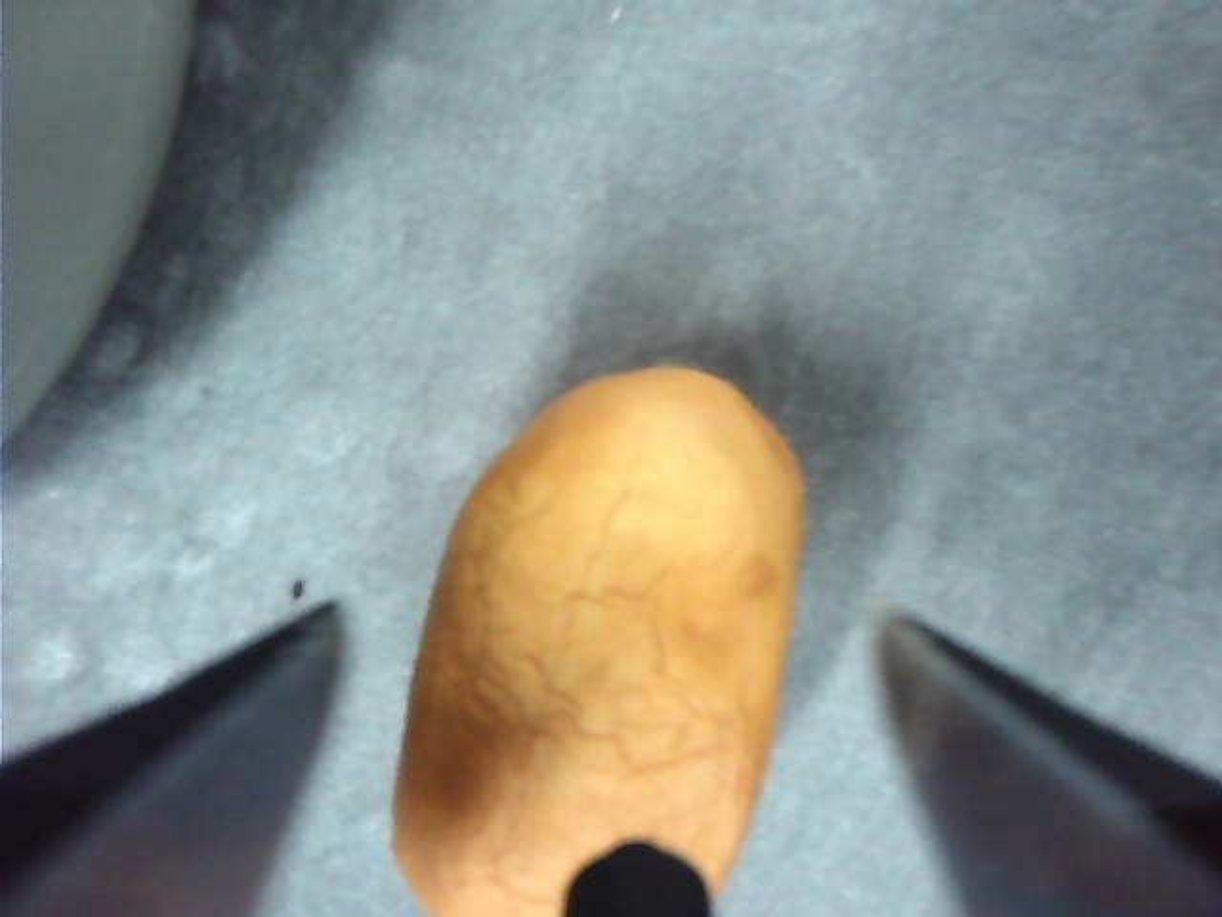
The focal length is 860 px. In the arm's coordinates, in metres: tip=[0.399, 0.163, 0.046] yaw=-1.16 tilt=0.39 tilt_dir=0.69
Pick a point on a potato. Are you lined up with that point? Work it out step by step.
Potato: at (602, 650)
Where the gripper would land: (625, 622)
Offset right in the image ≈ -0.001 m
Offset up in the image ≈ 0.001 m
Image right, in the arm's axes = (cos(yaw), sin(yaw)) = (cos(-1.16), sin(-1.16)) = (0.399, -0.917)
Image up, in the arm's axes = (-sin(yaw), cos(yaw)) = (0.917, 0.399)
Move = offset right × image right + offset up × image up = -0.001 × (0.399, -0.917) + 0.001 × (0.917, 0.399) = (0.001, 0.001) m
Target = tip + move = (0.399, 0.163) + (0.001, 0.001) = (0.400, 0.164) m
Distance to move = √(0.001² + 0.001²) = 0.001 m
Lined up (within 0.02 m)? 0.001 < 0.02, so yes
